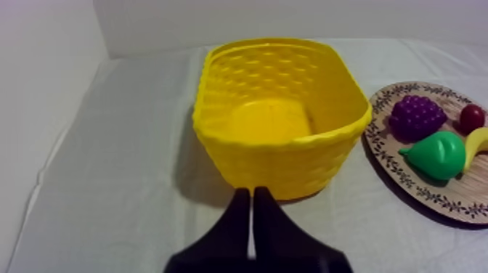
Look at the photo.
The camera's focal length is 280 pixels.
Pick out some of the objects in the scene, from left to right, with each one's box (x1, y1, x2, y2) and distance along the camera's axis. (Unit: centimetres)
1. yellow plastic basket: [193, 38, 371, 200], 45.1 cm
2. round patterned plate: [365, 82, 488, 224], 29.2 cm
3. purple toy grapes: [389, 95, 447, 142], 36.3 cm
4. green toy pear: [399, 131, 466, 180], 29.6 cm
5. red toy fruit: [459, 105, 485, 134], 36.4 cm
6. yellow toy banana: [463, 127, 488, 172], 32.4 cm

